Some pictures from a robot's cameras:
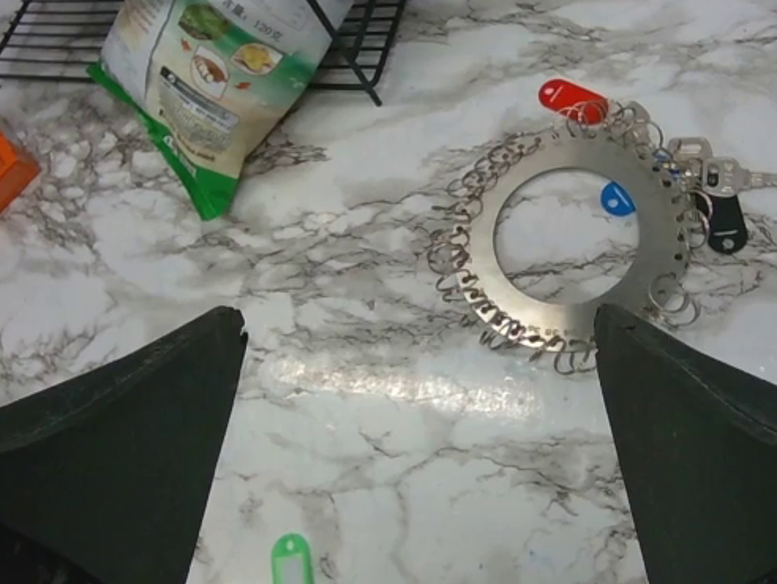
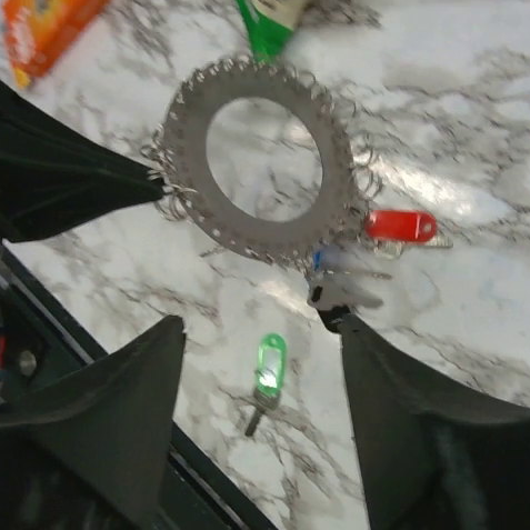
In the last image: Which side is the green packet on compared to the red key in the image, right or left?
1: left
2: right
1: left
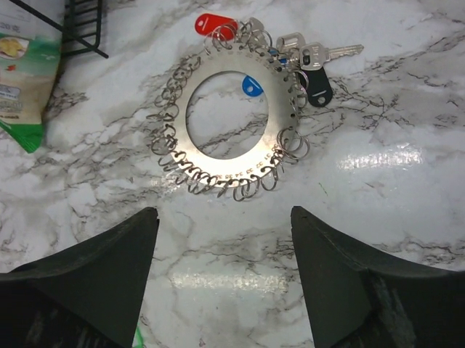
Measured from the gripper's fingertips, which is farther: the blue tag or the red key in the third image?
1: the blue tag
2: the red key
2: the red key
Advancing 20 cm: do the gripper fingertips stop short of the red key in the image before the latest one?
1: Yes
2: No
2: No
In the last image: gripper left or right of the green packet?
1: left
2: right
2: right
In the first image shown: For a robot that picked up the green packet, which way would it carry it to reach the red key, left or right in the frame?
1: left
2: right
2: right
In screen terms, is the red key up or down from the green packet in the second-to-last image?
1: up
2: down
2: down
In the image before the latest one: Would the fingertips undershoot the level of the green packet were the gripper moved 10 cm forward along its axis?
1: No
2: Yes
2: Yes
